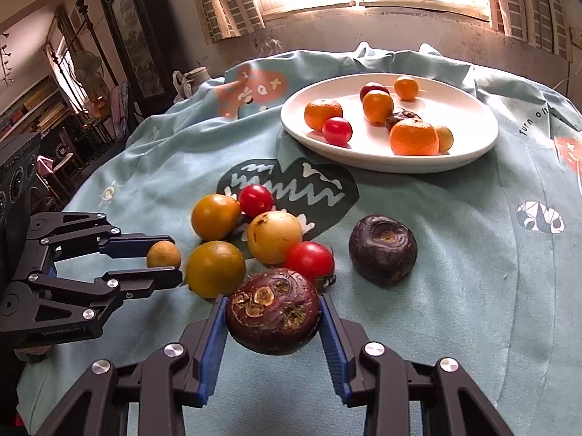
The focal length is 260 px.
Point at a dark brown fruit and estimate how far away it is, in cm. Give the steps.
Position in the image: (273, 311)
Edges: (226, 311), (319, 311)
Apparent span = 319 - 226 = 93 px
Actual span ≈ 4.0 cm
Distance = focal length · actual span / apparent span = 260 · 4.0 / 93 = 11.2 cm
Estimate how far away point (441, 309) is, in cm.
12.0
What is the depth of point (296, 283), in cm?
11.1
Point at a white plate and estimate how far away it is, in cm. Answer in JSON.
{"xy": [440, 103], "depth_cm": 26.2}
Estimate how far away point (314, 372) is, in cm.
12.7
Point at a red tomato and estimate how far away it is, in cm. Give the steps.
Position in the image: (310, 258)
Edges: (290, 248), (333, 272)
Apparent span = √((333 - 290)² + (272 - 248)²) = 49 px
Actual span ≈ 3.0 cm
Distance = focal length · actual span / apparent span = 260 · 3.0 / 49 = 15.9 cm
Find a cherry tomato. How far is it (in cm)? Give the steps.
Position in the image: (256, 200)
Edges: (240, 206), (270, 192)
Apparent span = √((270 - 240)² + (206 - 192)²) = 33 px
Actual span ≈ 2.7 cm
Distance = focal length · actual span / apparent span = 260 · 2.7 / 33 = 21.3 cm
